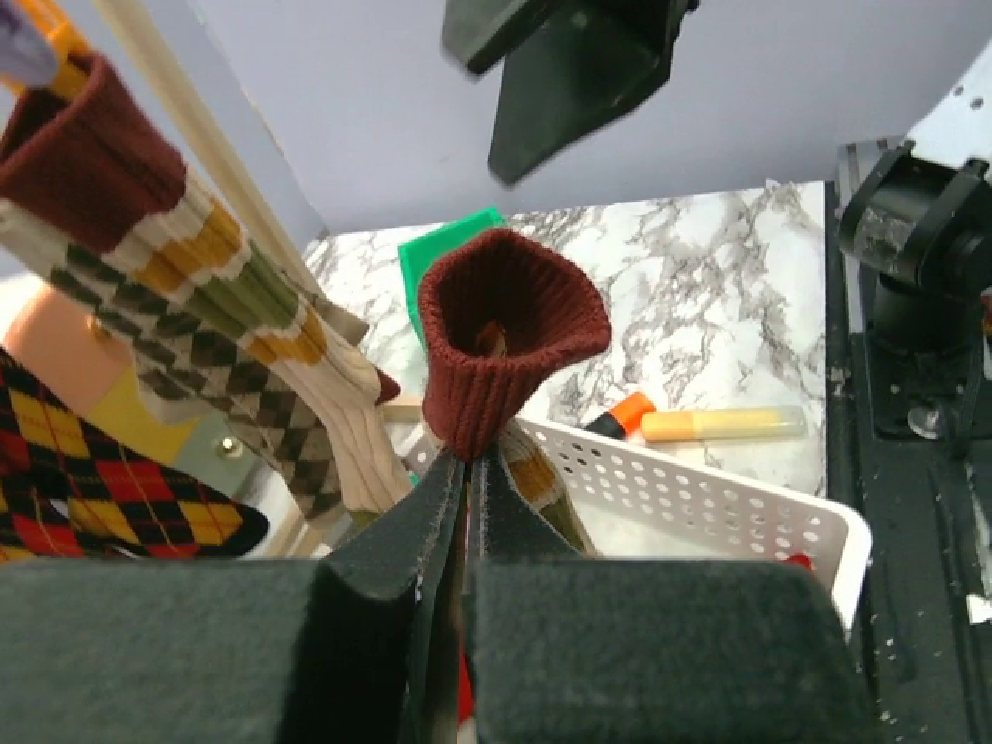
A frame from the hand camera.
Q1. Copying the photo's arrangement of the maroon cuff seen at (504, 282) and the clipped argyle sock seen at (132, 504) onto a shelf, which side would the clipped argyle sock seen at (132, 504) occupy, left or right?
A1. Left

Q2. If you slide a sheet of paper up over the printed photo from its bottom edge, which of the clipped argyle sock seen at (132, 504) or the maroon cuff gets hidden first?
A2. The clipped argyle sock

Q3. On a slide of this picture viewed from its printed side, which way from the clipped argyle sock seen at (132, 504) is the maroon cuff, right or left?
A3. Right

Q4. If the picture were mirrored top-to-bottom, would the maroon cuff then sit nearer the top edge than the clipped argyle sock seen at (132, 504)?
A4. No

